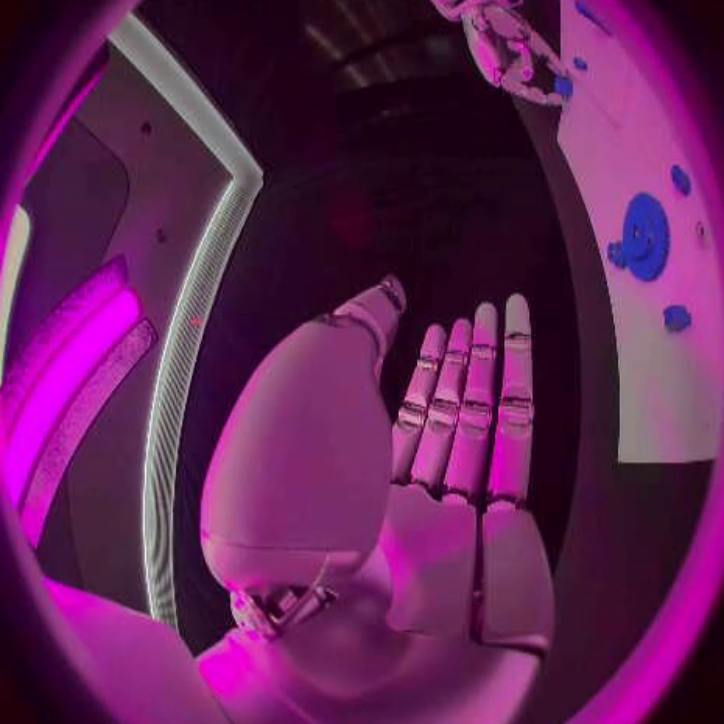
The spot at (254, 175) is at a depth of 152 centimetres.
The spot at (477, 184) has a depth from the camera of 72 centimetres.
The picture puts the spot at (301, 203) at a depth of 116 centimetres.
